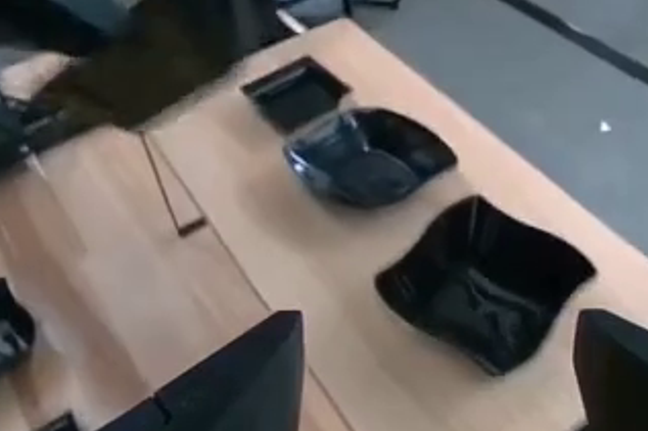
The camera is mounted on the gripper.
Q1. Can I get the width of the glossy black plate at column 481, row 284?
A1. 82mm

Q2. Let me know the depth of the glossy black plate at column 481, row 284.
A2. 364mm

